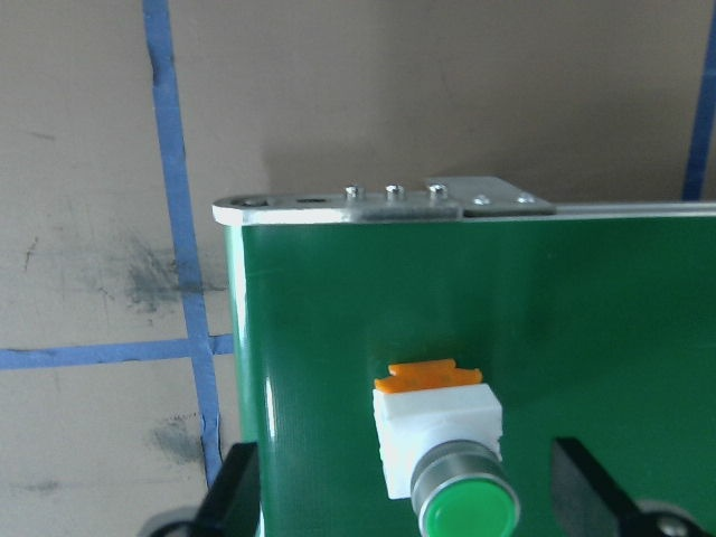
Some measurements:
How far apart are the button at (448,459) and the point at (323,328) in real space, point to point (centimetres)? A rough figure will do. Return JSON. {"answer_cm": 6}
How far apart are the point at (47,305) and the point at (88,227) in real space, point to point (centimetres)? A rough figure will do. Return JSON. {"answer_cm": 4}
How far apart are the point at (175,181) and the point at (50,186) in real space, point to point (centimetres)? A rough figure will do. Return JSON. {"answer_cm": 5}
How far apart are the point at (281,284) and the point at (329,387) in real space, point to point (centimetres)? A rough figure will do. Return JSON. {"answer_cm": 4}
Can you tell if the button at (448,459) is more than 12 centimeters away from the camera? Return JSON. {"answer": true}
Of the two, the point at (47,305) and the point at (329,387), which one is farther back? Return JSON. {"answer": "point at (47,305)"}
